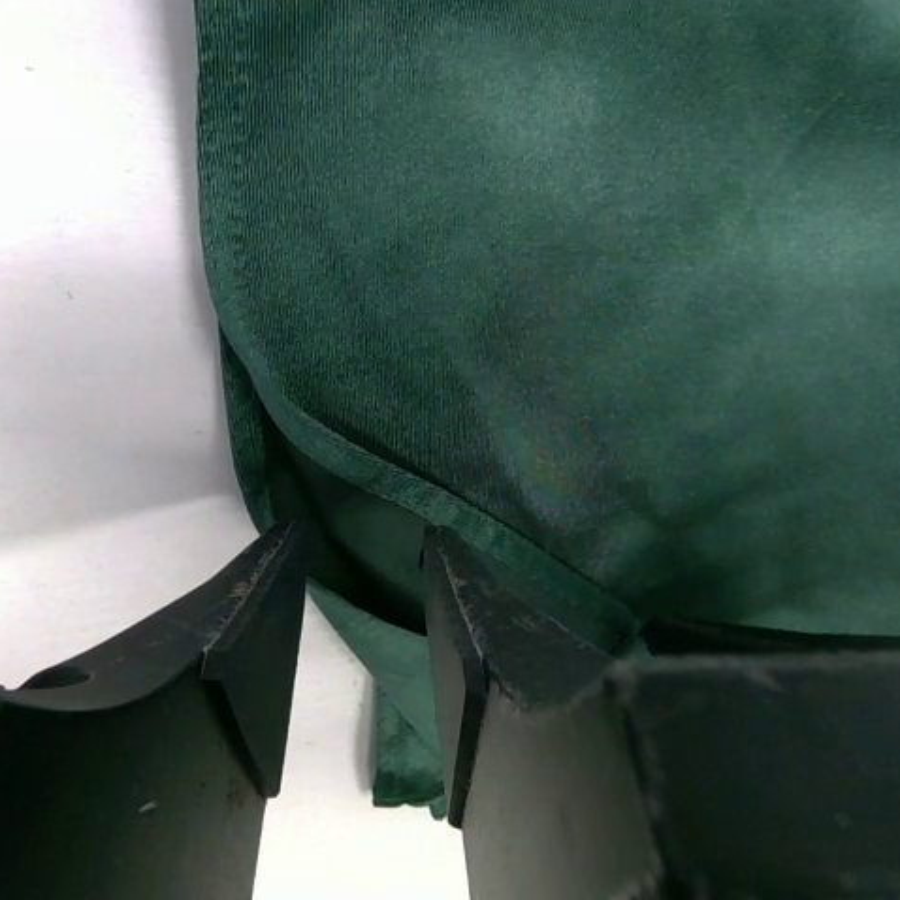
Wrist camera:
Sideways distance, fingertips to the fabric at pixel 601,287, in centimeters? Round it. 5 cm to the right
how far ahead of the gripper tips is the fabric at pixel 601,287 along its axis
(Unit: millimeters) 56 mm
